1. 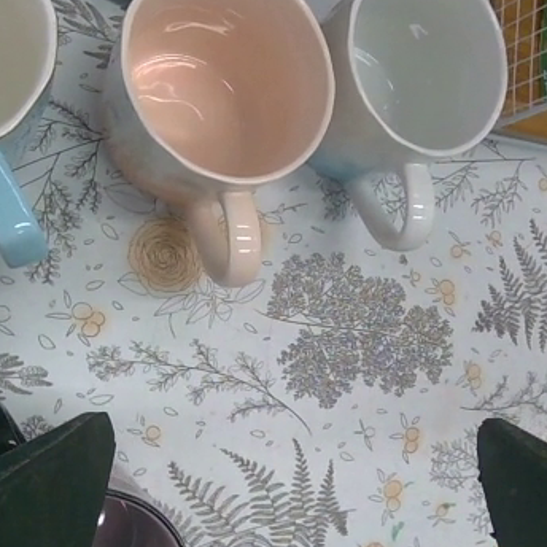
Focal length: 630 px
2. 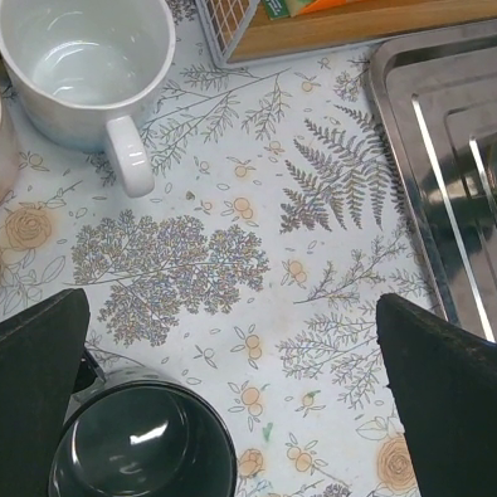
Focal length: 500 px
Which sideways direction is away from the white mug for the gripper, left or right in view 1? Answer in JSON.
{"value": "left"}

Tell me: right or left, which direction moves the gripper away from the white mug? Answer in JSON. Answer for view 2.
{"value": "right"}

